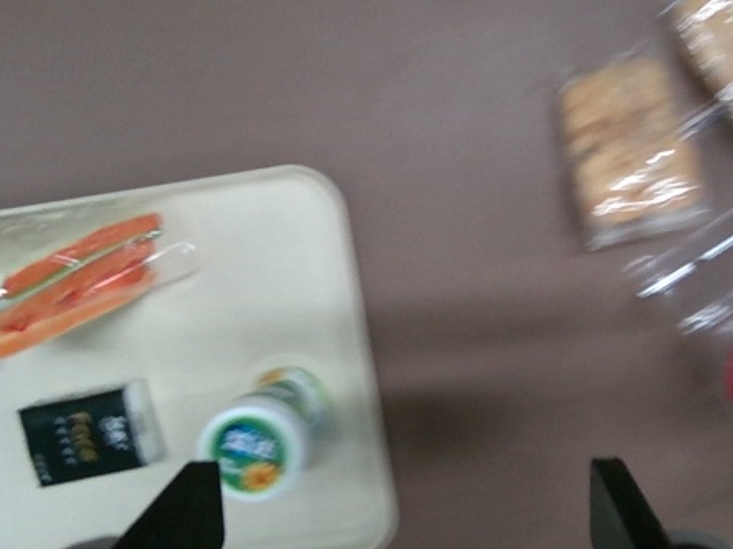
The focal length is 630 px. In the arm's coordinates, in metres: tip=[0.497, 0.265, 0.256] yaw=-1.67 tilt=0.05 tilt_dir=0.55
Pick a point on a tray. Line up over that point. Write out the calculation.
Tray: pixel (271, 297)
Going straight down, the gripper lands at: (450, 294)
Offset right in the image ≈ -0.117 m
Offset up in the image ≈ -0.001 m
Image right, in the arm's axes = (cos(yaw), sin(yaw)) = (cos(-1.67), sin(-1.67)) = (-0.099, -0.995)
Image up, in the arm's axes = (-sin(yaw), cos(yaw)) = (0.995, -0.099)
Move = offset right * image right + offset up * image up = -0.117 * (-0.099, -0.995) + (-0.001) * (0.995, -0.099) = (0.011, 0.117) m
Goal = tip + move = (0.497, 0.265) + (0.011, 0.117) = (0.508, 0.382) m
Distance to move = sqrt(0.011^2 + 0.117^2) = 0.118 m
Lined up before moving (within 0.02 m)? 0.118 >= 0.02, so no
